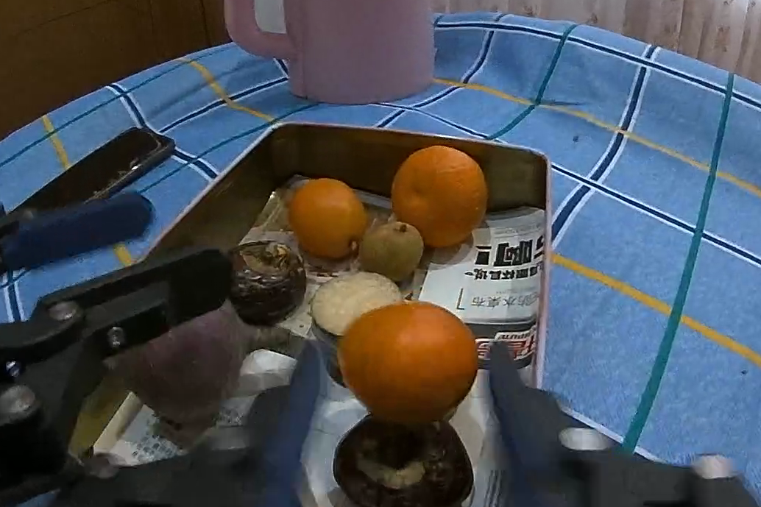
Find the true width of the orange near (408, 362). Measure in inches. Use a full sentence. To grasp the orange near (408, 362), the gripper must open about 1.4 in.
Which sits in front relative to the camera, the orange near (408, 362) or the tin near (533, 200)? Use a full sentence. Depth-wise, of the orange near (408, 362) and the tin near (533, 200), the nearer is the orange.
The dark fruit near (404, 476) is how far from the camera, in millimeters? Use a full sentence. The dark fruit near (404, 476) has a depth from the camera of 115 mm.
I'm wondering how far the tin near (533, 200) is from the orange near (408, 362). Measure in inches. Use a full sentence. A straight line from the orange near (408, 362) to the tin near (533, 200) would be 5.8 in long.
